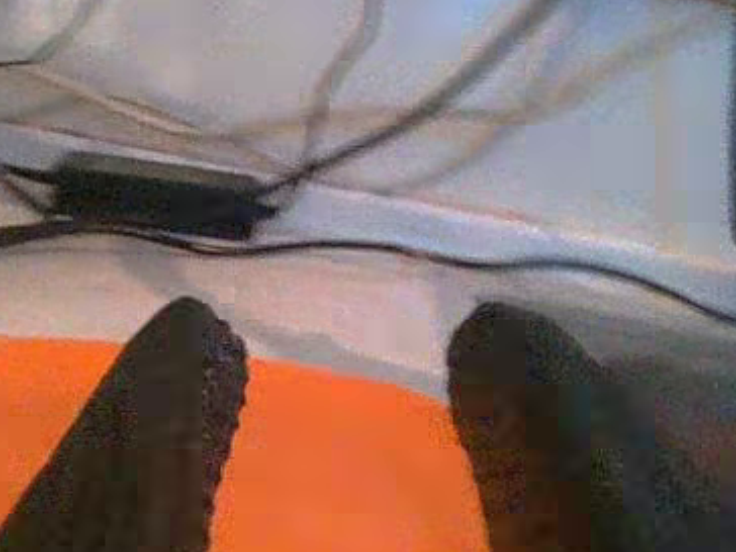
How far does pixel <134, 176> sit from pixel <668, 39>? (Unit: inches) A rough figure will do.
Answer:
13
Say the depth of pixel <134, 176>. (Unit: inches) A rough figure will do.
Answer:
19
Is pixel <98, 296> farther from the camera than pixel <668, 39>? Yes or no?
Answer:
no
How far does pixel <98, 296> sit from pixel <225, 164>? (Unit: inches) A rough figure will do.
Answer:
7
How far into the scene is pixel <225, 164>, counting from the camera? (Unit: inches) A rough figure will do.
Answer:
21
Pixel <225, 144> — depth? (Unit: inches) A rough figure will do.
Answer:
21
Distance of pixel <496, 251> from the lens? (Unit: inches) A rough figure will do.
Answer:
22
